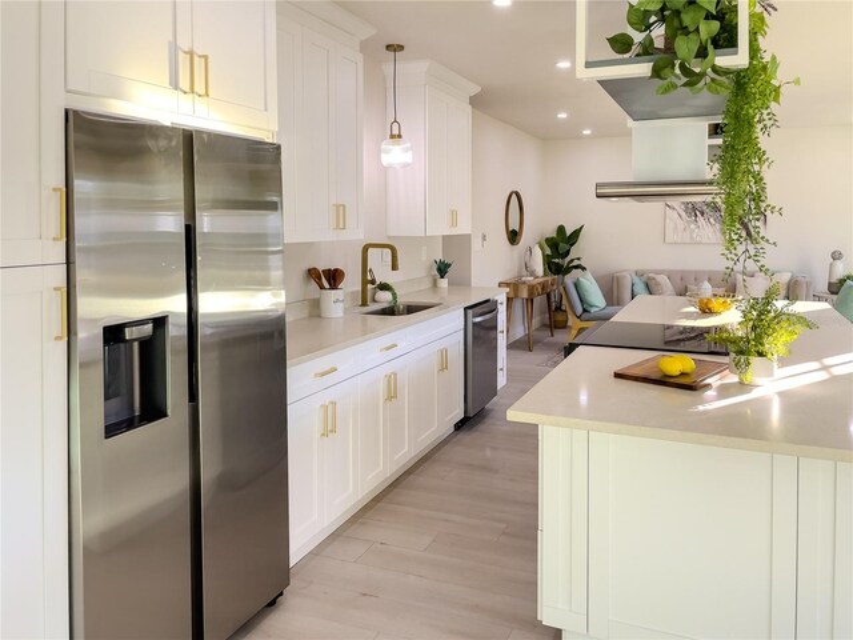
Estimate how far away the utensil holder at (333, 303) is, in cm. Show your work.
Opposite edges: (331, 289), (331, 318)
Real size ≈ 16.5 cm
Size in pixels = 318 - 289 = 29 px
Focal length ≈ 710 px
Distance = focal length × real size / size in pixels = 710 × 16.5 / 29 = 404.0 cm
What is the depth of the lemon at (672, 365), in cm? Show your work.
Opposite edges: (657, 366), (683, 366)
Real size ≈ 8.9 cm
Size in pixels = 683 - 657 = 26 px
Distance = focal length × real size / size in pixels = 710 × 8.9 / 26 = 243.0 cm
